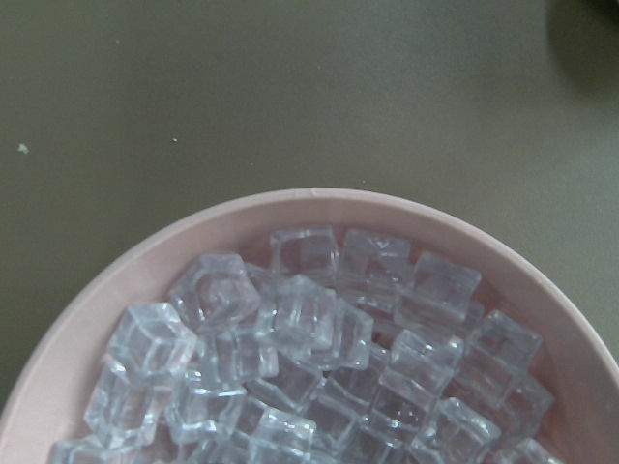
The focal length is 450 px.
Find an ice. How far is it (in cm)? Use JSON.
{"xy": [214, 294], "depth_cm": 17.1}
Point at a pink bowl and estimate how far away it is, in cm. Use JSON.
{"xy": [576, 367], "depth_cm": 14.6}
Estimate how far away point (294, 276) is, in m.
0.166
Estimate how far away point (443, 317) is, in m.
0.161
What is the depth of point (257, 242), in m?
0.173
